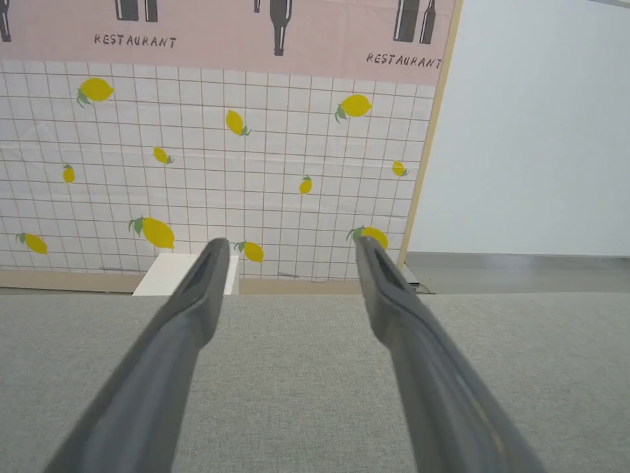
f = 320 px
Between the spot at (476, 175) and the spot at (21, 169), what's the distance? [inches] 50.8 inches.
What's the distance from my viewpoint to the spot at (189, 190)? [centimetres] 78.0 centimetres.
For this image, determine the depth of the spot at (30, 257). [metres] 0.798 metres.
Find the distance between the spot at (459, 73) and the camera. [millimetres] 926 millimetres.
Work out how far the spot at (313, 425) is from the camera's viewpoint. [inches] 9.5 inches.
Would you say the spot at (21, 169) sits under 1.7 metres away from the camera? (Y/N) Y.
